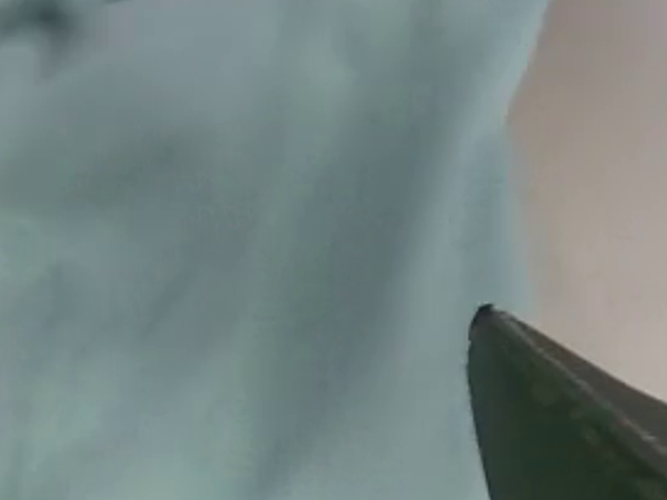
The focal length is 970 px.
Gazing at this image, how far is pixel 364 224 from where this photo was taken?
26.1 cm

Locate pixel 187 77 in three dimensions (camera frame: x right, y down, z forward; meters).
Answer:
(-0.038, -0.044, 0.244)

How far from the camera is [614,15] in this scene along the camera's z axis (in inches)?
9.48

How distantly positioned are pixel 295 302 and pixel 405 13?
8.2 centimetres

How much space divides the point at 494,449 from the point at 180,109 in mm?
139

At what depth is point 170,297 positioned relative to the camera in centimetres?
24.8

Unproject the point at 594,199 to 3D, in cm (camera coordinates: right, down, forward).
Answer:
(7.3, -1.4, 28.0)

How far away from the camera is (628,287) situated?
0.952 feet

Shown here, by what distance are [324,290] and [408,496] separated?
0.061m

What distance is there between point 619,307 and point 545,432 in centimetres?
19.2

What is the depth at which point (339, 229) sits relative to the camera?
0.261 meters

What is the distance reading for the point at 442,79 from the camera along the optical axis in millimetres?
256

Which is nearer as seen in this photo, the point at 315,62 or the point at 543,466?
the point at 543,466

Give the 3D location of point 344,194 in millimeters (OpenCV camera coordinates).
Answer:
(2, -15, 261)

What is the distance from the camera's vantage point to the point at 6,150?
0.225 meters

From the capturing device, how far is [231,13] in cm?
24.7

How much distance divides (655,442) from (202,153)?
0.172 m

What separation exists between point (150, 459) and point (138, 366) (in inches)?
0.94

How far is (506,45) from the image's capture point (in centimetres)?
25.4
